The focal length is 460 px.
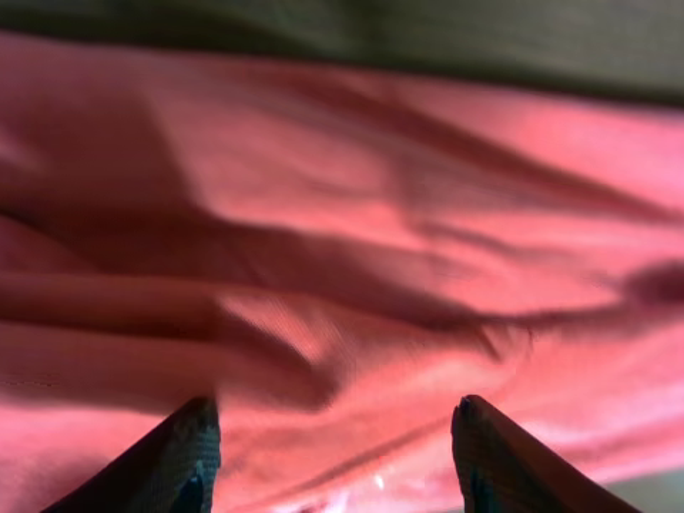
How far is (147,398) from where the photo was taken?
10.2cm

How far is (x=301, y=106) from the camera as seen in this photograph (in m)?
0.114

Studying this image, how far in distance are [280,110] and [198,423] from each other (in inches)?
2.88

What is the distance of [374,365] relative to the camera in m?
0.131

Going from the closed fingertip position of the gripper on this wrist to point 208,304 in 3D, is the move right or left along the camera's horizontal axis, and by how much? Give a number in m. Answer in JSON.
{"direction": "left", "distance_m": 0.030}

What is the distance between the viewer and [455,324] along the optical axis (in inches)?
5.94

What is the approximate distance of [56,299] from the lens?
100 millimetres

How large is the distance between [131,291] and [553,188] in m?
0.125

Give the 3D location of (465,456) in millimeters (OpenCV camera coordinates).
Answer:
(24, 39, 91)

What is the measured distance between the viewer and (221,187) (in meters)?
0.115

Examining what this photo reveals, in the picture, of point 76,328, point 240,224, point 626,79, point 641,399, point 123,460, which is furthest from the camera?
point 641,399

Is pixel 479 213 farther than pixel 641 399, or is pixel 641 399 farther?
pixel 641 399

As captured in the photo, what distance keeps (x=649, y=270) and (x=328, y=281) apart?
128 millimetres

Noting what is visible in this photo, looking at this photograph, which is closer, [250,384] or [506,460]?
[506,460]

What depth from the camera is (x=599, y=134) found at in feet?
0.468

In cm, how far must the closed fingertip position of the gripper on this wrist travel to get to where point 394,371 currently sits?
4.2

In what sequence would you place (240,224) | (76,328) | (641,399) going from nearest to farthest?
(76,328) < (240,224) < (641,399)

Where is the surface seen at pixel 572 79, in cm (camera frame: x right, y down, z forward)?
(6.8, -5.3, 13.7)

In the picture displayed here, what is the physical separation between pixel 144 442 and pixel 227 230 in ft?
0.198

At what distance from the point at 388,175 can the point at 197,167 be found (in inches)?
1.98

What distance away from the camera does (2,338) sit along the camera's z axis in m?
0.092

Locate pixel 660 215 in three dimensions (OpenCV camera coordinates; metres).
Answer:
(0.114, -0.015, 0.165)

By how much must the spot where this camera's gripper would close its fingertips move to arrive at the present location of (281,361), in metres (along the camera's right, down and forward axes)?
(-0.014, -0.007, 0.025)

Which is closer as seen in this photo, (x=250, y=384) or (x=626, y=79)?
(x=250, y=384)

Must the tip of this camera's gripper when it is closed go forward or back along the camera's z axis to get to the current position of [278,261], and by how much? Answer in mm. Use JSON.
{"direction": "forward", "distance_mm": 33}

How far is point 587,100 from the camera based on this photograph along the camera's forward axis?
0.462 ft
